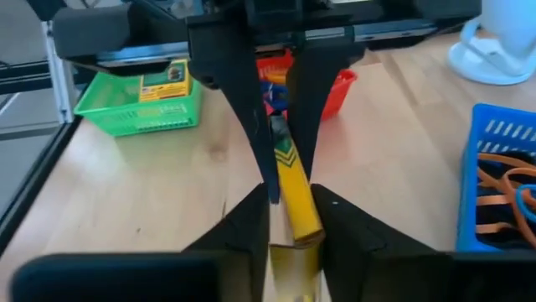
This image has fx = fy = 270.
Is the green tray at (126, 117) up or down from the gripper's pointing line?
down

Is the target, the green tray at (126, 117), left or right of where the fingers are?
left

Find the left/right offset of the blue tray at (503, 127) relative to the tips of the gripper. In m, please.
0.217 right

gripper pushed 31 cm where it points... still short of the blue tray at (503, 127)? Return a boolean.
false

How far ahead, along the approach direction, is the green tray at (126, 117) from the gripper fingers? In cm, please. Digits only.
24.0

